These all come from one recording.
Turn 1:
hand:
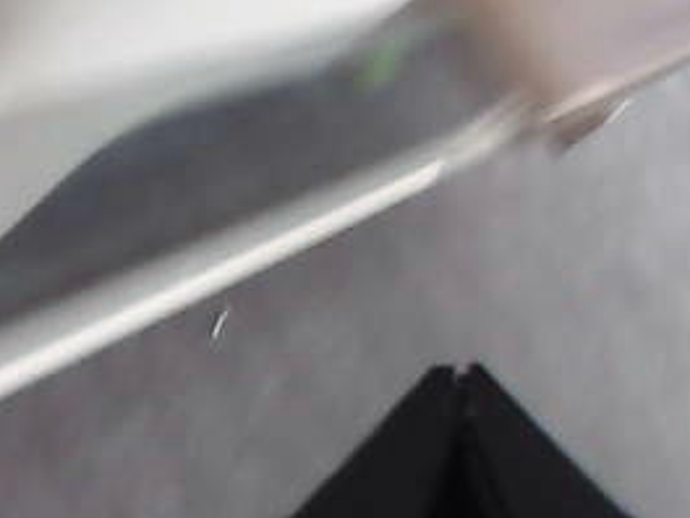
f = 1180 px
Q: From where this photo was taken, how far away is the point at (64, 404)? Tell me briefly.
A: Approximately 328 millimeters.
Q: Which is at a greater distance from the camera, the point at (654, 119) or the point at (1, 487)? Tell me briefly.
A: The point at (654, 119).
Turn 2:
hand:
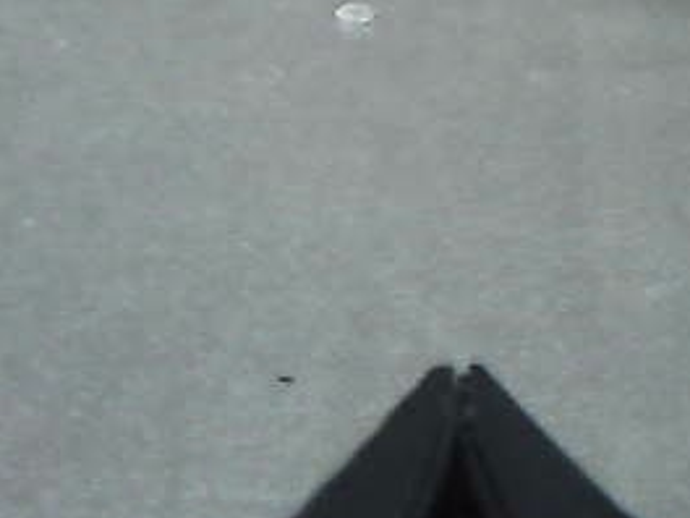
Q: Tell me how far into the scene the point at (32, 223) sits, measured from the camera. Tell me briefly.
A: I'd say 351 millimeters.
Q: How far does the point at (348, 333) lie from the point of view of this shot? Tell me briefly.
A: I'd say 314 millimeters.
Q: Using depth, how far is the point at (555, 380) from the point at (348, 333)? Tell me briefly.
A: ~55 millimeters
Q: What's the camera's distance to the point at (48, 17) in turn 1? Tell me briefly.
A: Close to 103 millimeters.
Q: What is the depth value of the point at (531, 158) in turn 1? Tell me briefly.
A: 562 millimeters.
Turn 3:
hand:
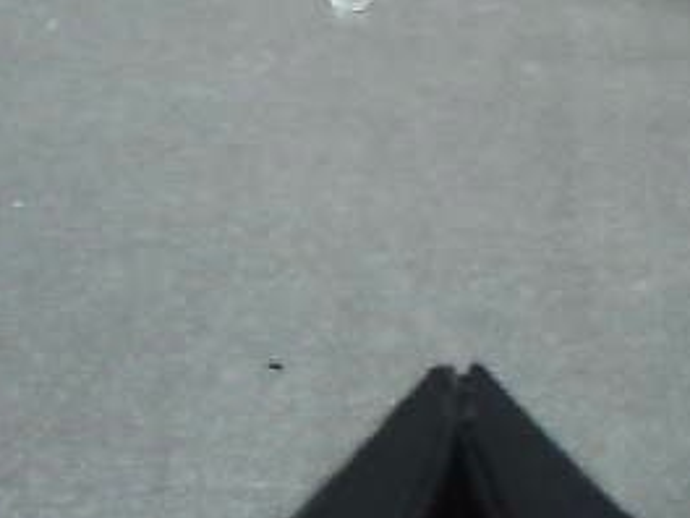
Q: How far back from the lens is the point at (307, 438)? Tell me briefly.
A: 282 millimeters.
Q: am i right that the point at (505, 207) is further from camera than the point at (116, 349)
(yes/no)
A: yes
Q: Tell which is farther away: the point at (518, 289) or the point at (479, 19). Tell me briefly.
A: The point at (479, 19), I'd say.
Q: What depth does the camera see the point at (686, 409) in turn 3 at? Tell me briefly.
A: About 290 millimeters from the camera.
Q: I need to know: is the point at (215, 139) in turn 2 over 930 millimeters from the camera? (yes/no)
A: no
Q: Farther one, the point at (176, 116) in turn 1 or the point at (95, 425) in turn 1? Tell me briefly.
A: The point at (95, 425) in turn 1 is more distant.
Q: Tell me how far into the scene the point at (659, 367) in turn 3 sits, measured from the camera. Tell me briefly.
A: Roughly 300 millimeters.
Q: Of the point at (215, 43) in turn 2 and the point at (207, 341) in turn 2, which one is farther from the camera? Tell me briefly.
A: Farther: the point at (215, 43) in turn 2
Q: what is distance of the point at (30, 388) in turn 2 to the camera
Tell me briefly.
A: Somewhere near 300 millimeters.
